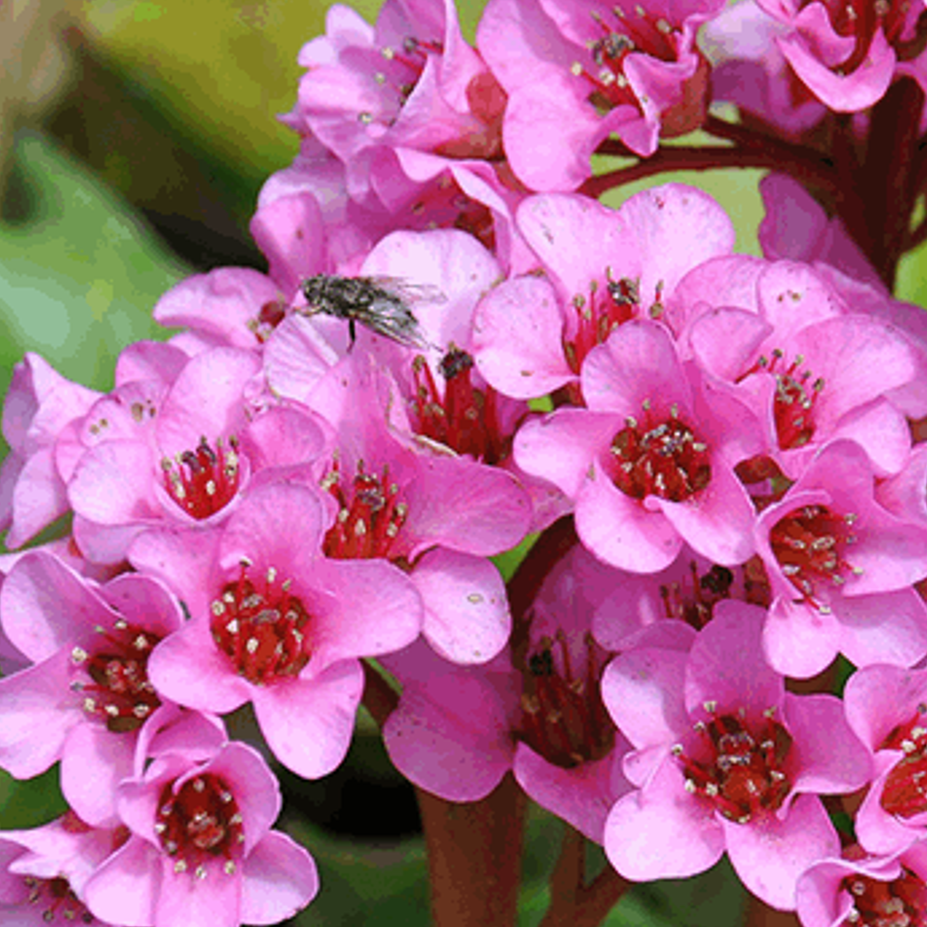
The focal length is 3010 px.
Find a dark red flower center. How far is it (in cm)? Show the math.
Position in the image: (565, 702)
Edges: (562, 635), (568, 767)
Span in pixels = sqrt((568 - 562)**2 + (767 - 635)**2) = 132 px
True span ~ 1.0 cm
Depth = focal length * true span / span in pixels = 3010 * 1.0 / 132 = 22.8 cm
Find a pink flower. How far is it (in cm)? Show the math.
Position in the image: (724, 761)
Edges: (683, 648), (777, 906)
Span in pixels = sqrt((777 - 683)**2 + (906 - 648)**2) = 275 px
True span ~ 2.0 cm
Depth = focal length * true span / span in pixels = 3010 * 2.0 / 275 = 21.9 cm
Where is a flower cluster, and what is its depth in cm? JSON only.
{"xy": [681, 356], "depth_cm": 21.4}
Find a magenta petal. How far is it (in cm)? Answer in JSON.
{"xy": [662, 834], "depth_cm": 21.5}
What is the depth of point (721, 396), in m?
0.211
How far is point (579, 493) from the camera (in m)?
0.212
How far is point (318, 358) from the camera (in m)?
0.219
